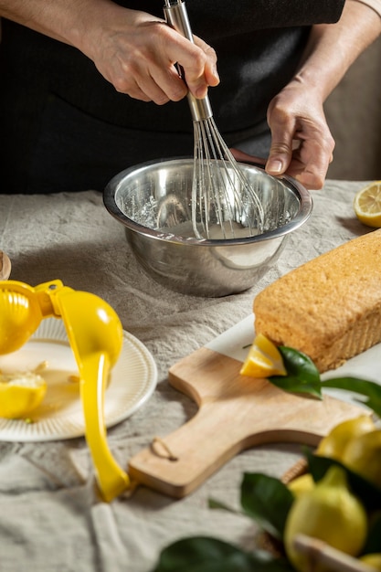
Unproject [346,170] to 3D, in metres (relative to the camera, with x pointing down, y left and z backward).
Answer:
(-0.39, -0.53, -2.49)

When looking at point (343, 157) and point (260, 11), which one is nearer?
point (260, 11)

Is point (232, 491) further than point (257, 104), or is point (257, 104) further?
point (257, 104)

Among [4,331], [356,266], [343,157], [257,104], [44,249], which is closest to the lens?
[4,331]

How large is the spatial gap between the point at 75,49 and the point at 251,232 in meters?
0.48

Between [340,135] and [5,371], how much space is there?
184cm

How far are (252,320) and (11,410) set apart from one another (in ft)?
1.21

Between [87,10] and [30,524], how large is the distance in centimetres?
79

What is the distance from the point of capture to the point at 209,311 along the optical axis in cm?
104

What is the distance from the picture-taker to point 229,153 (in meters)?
1.10

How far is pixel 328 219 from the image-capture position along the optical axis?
1.33 meters

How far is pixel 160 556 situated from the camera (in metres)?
0.57

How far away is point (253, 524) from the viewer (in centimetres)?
67

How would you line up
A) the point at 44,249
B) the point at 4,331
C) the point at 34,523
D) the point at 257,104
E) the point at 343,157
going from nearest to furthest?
the point at 34,523
the point at 4,331
the point at 44,249
the point at 257,104
the point at 343,157

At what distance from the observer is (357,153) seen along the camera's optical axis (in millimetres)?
2471

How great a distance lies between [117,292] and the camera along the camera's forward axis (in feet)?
3.56

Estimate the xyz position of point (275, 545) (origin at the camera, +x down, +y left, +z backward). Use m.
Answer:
(0.21, -0.07, -0.59)

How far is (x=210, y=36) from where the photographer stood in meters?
1.28

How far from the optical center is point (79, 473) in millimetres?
732

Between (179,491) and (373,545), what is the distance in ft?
0.69

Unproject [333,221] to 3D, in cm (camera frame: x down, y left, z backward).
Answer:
(-12, -26, -133)

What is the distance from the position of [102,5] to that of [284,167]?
1.24ft

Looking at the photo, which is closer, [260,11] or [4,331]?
[4,331]
